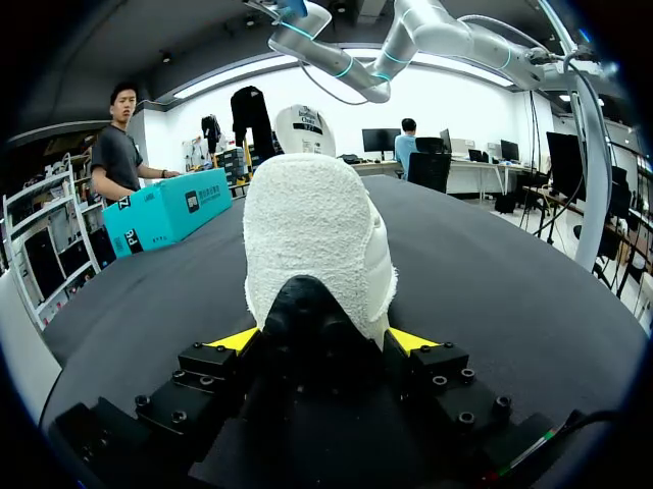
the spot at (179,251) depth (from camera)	0.37 m
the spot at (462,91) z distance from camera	2.43 m
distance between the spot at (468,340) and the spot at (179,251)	0.48 m
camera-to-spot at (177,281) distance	0.25 m
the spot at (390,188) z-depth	0.62 m
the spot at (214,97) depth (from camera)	2.54 m
